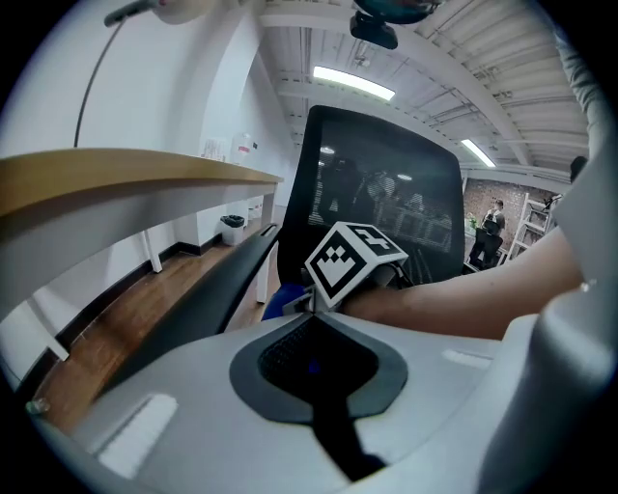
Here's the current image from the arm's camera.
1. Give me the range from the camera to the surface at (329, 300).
The surface at (329, 300) sits about 13.6 cm away.
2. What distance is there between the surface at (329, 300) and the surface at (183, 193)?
About 20.6 cm apart.
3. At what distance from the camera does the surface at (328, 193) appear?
Roughly 28.8 cm.
